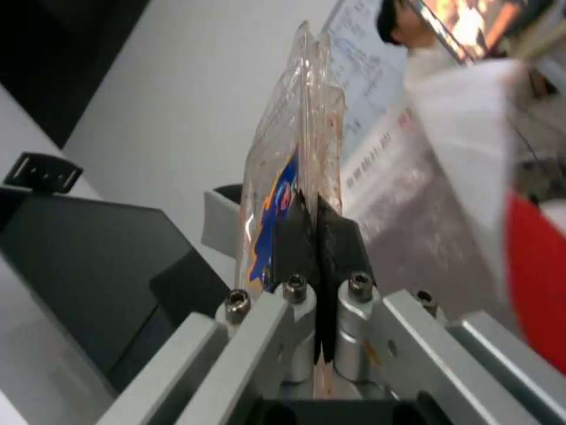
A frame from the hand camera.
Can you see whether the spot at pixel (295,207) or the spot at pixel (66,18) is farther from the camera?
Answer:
The spot at pixel (66,18)
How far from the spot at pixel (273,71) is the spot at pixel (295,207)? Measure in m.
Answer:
Approximately 2.90 m
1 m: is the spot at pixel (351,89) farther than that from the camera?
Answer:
Yes
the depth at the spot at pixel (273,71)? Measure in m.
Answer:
Approximately 2.83 m
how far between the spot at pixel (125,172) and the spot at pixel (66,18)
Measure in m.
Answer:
Approximately 1.25 m
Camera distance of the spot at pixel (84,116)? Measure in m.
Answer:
Approximately 3.01 m
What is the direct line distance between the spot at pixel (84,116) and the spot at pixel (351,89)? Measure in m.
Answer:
Approximately 2.78 m
